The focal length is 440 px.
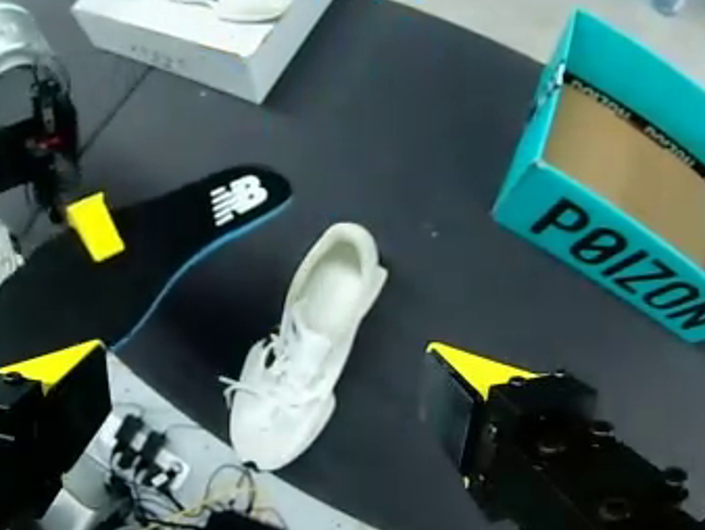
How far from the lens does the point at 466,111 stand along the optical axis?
607mm

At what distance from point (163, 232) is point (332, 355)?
0.227 meters

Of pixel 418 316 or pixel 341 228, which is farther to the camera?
pixel 418 316

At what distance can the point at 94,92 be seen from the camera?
24.03 inches

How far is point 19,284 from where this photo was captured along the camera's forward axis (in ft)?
0.711

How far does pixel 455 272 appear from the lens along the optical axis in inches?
21.69

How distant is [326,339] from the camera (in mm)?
397

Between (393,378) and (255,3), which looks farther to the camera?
(255,3)

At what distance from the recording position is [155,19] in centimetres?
64.9

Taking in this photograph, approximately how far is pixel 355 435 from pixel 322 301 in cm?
17.2

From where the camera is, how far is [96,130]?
59.2 centimetres

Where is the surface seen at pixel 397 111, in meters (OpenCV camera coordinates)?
(0.069, -0.215, 0.605)

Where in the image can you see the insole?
(163, 236)

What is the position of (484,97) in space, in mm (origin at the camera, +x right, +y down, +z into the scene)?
(209, -243, 615)

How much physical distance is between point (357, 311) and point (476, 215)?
0.723 feet

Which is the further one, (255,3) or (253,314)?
(255,3)

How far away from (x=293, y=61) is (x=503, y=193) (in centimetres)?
37.1

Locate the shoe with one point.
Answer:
[305, 328]

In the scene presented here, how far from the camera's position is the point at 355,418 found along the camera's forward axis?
1.658ft
